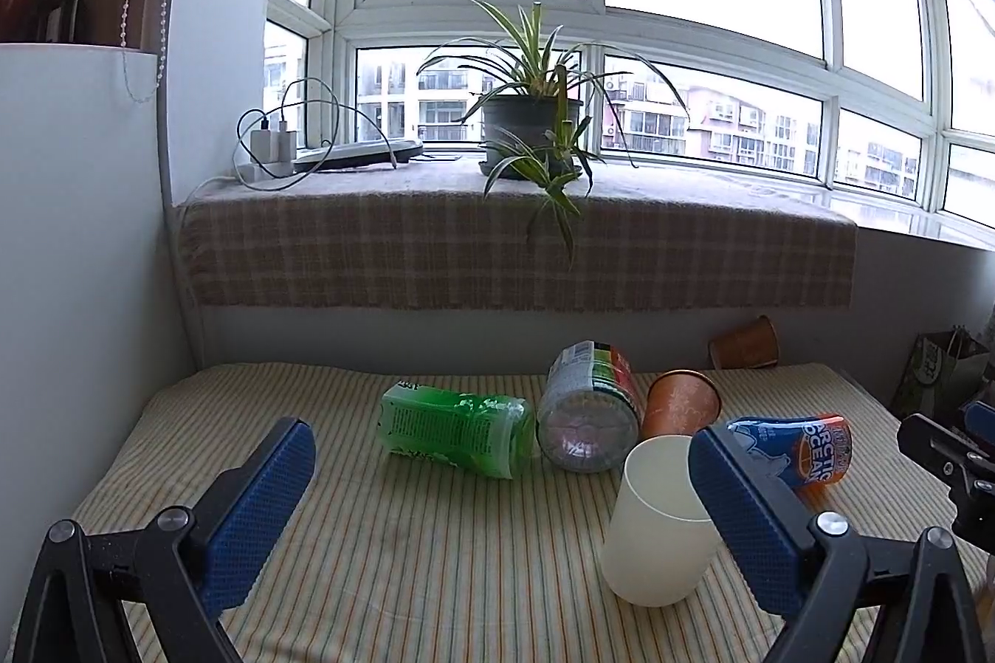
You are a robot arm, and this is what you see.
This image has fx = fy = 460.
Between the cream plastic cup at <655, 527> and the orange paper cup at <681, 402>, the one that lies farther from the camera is the orange paper cup.
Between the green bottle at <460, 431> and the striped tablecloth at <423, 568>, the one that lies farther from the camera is the green bottle.
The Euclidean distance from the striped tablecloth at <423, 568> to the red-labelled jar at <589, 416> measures 16.4 centimeters.
